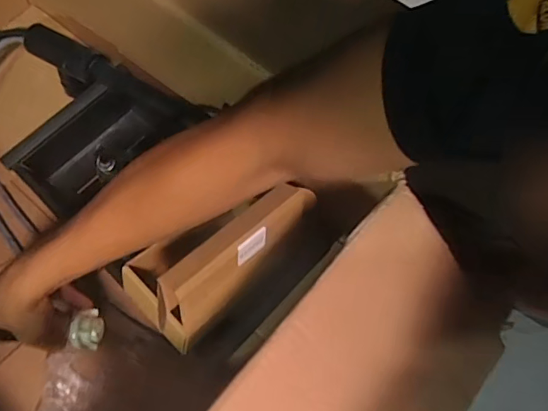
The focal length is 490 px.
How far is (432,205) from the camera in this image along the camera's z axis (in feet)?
1.820

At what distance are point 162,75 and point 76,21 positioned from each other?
7.79 inches

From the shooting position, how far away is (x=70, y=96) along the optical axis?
27.78 inches

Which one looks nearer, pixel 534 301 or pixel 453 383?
pixel 453 383

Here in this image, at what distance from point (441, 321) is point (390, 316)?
6.8 centimetres

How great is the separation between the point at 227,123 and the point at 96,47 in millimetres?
503

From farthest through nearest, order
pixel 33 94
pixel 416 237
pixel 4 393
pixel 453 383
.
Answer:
pixel 33 94, pixel 4 393, pixel 453 383, pixel 416 237

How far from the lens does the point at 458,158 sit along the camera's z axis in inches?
20.55

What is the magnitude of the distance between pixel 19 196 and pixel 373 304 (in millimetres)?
504

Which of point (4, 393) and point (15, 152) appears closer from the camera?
point (4, 393)

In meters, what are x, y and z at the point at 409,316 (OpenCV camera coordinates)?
(0.123, 0.101, 0.455)

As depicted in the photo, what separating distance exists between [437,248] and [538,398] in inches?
11.25

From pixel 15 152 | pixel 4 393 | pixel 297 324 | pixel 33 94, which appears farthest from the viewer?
pixel 33 94

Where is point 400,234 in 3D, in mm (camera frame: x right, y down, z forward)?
(108, 25, 429)

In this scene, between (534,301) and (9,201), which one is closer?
(534,301)

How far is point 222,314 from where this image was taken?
53.6cm

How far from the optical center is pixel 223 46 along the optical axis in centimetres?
47.8

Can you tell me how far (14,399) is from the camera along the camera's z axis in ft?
1.777

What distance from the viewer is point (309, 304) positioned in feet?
1.283

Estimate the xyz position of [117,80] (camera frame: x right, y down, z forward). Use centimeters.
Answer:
(-20.6, -16.5, 64.4)

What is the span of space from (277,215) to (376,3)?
29.2 centimetres

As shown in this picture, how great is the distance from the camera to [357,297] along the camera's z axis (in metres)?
0.418

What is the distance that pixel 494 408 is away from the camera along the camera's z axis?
1.940 feet
